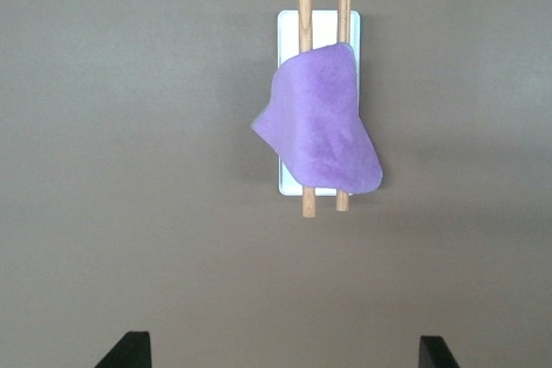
1. Left or right of the gripper: the towel located at (318, 131)? Use a full sentence.
The lateral correction needed for the towel located at (318, 131) is to the right.
2. Please estimate how far the towel located at (318, 131) lies ahead of the gripper tips along its pointing axis. [mm] Use a full sentence.
The towel located at (318, 131) lies ahead of the gripper tips, along the gripper axis, by 329 mm.
3. What up/down adjustment of the end effector, in its own frame, centers it on the towel located at (318, 131) in mm? Use a full sentence.
In the gripper's frame, the towel located at (318, 131)'s up/down displacement from the approach line is 94 mm up.
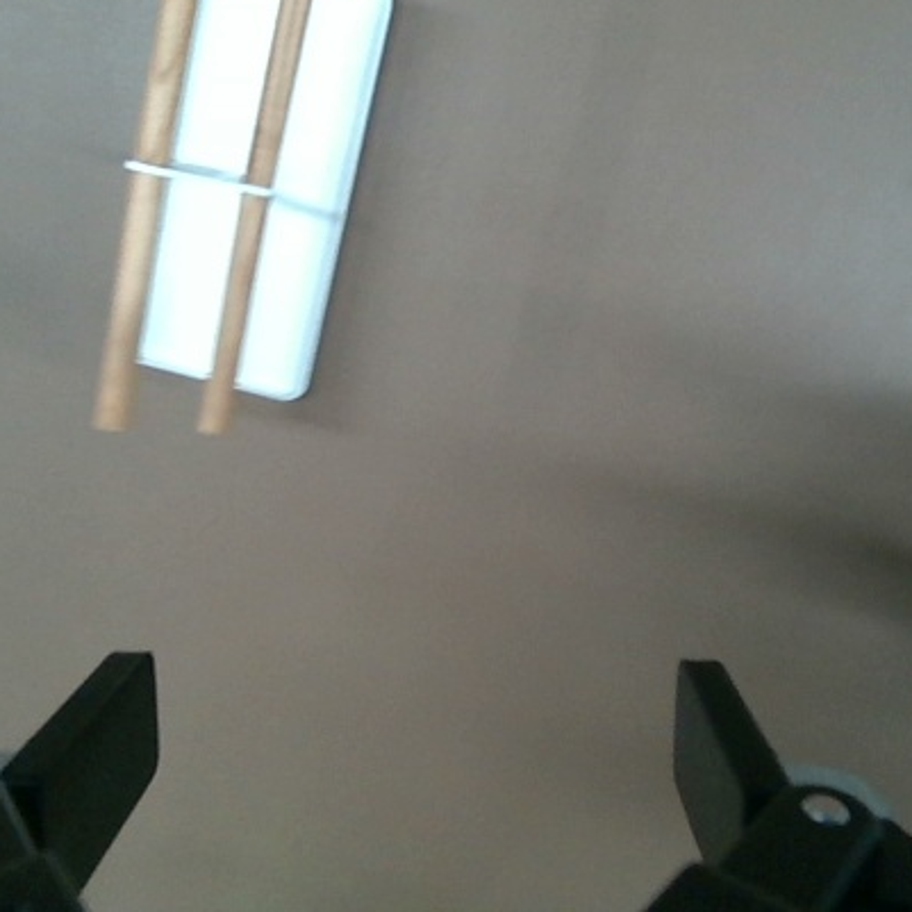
4. Left or right of the gripper: the rack located at (251, 162)? Use a full sentence.
The lateral correction needed for the rack located at (251, 162) is to the left.
5. Please estimate how far the rack located at (251, 162) lies ahead of the gripper tips along its pointing axis. [mm] Use a full sentence.
The rack located at (251, 162) lies ahead of the gripper tips, along the gripper axis, by 252 mm.
6. What up/down adjustment of the end effector, in its own frame, centers it on the rack located at (251, 162) in mm? Use a full sentence.
In the gripper's frame, the rack located at (251, 162)'s up/down displacement from the approach line is 138 mm up.
